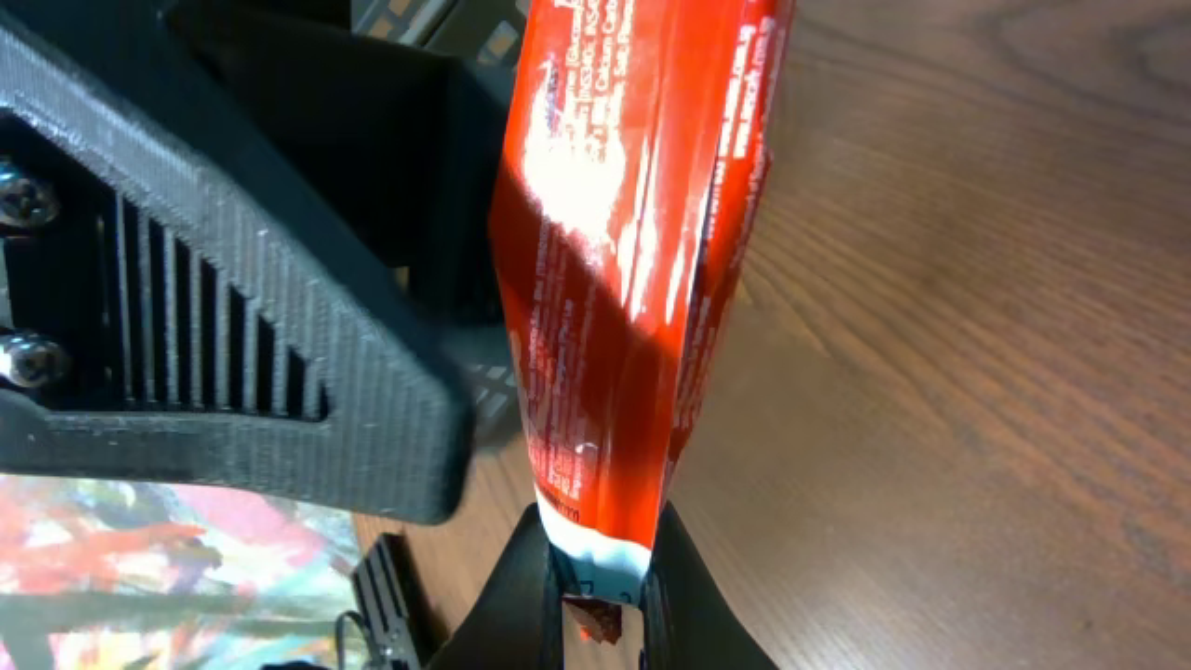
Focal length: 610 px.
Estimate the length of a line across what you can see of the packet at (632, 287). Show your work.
Real span ≈ 2.8 cm
Opposite edges: (495, 261), (725, 306)
Span in the image = √((725 − 495)² + (306 − 261)²) = 234 px
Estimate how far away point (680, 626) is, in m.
0.061
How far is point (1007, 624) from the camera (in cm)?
28.0
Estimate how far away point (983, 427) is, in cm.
31.9
